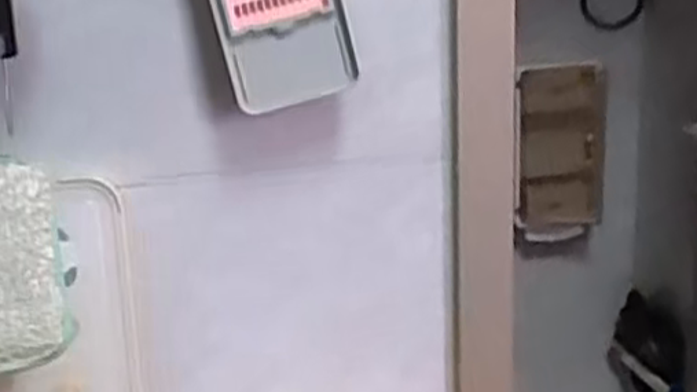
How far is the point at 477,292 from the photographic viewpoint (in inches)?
37.61

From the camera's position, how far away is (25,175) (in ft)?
2.005

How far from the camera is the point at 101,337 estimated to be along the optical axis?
2.585 ft

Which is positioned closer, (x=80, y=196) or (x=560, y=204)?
(x=80, y=196)

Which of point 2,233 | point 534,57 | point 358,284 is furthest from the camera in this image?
point 534,57

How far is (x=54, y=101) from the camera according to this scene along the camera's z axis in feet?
2.661

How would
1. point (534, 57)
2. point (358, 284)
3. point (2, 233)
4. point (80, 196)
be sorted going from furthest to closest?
1. point (534, 57)
2. point (358, 284)
3. point (80, 196)
4. point (2, 233)

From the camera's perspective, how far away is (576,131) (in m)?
2.018

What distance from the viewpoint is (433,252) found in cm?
85.6

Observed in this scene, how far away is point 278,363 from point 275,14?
12.18 inches

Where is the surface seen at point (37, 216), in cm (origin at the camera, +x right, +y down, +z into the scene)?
(-20.5, 1.4, 61.3)

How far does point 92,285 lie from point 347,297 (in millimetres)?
223

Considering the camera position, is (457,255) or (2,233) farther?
(457,255)

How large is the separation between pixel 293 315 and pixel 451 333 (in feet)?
0.518

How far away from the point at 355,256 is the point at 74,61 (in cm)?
29.3

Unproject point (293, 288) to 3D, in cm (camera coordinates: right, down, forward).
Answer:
(-4.8, 8.1, 83.0)

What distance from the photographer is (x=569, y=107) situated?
6.544 ft

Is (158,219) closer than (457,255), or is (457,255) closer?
(158,219)

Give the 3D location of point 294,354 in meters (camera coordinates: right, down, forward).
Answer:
(-0.048, 0.142, 0.845)

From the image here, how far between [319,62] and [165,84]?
0.140 m

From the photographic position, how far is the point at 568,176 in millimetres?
2064

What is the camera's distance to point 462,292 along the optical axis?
92.5cm

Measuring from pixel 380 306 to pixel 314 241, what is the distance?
0.296 feet
